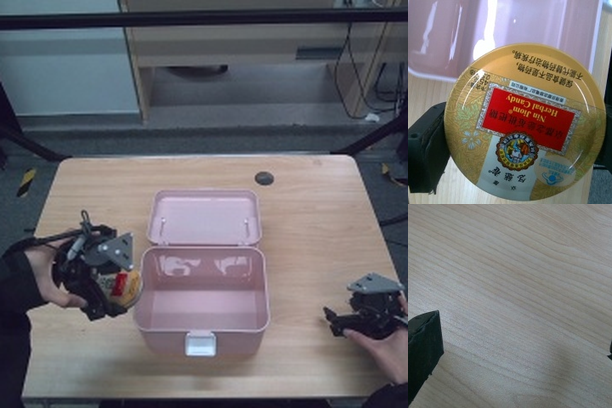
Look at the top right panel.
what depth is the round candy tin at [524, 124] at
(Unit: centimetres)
I'd say 7.7 cm.
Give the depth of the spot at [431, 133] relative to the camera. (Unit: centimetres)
I'd estimate 7.2 cm.
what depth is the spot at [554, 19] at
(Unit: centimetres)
Approximately 27.5 cm.
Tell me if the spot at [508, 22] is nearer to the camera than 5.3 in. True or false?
False.
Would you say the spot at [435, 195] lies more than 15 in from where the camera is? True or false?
False.
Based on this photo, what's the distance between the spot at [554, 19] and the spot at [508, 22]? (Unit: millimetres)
It's about 68 mm.
